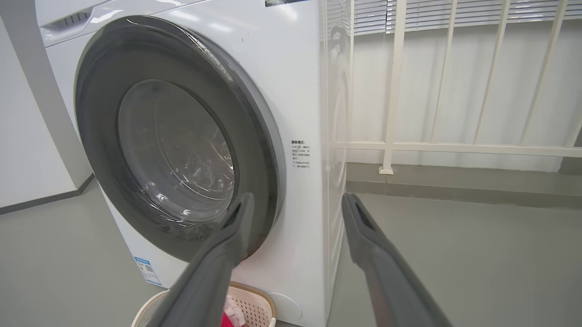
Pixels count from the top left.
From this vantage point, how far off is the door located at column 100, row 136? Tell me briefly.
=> 47.5cm or so.
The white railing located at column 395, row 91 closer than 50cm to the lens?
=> nope
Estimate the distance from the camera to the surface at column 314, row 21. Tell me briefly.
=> Estimated at 27.9cm.
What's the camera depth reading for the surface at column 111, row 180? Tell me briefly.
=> Approximately 51.4cm.
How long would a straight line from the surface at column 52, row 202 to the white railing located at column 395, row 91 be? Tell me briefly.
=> Somewhere around 228.7cm.
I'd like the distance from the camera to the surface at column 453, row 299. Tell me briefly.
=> Maybe 61.9cm.
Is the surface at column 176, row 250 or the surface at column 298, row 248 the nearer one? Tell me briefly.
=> Going with the surface at column 298, row 248.
